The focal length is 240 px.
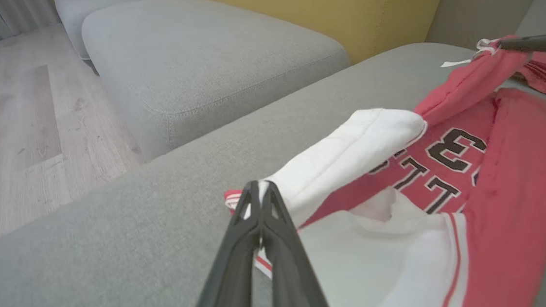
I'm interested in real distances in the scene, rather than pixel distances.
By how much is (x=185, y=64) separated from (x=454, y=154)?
19.72 inches

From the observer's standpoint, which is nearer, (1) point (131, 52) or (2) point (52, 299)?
(2) point (52, 299)

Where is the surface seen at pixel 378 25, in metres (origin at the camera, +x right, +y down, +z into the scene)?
(0.269, -0.329, 0.637)

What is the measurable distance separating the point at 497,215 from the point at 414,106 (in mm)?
187

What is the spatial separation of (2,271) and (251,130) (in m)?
0.29

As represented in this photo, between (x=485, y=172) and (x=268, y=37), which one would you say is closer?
(x=485, y=172)

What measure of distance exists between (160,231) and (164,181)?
6.8cm

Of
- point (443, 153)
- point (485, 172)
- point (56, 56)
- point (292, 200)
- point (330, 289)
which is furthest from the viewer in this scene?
point (56, 56)

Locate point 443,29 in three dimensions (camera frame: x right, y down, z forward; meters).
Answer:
(0.536, -0.392, 0.778)

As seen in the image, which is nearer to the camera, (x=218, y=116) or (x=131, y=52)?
(x=218, y=116)

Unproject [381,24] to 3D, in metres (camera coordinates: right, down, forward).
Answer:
(0.276, -0.331, 0.633)

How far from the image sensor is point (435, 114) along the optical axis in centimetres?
24.2

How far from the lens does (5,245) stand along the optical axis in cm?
20.3

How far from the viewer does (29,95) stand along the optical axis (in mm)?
1196

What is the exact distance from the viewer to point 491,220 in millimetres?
183

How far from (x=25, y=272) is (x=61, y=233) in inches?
1.63

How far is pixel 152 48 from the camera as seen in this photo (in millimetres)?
594

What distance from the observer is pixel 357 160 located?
13.7 centimetres

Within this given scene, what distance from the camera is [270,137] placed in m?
0.30

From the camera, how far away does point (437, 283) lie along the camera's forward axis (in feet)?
0.50

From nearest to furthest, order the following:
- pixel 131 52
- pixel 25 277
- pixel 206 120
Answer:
pixel 25 277 → pixel 206 120 → pixel 131 52

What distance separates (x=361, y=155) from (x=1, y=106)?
181.3 centimetres

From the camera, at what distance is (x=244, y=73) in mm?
506
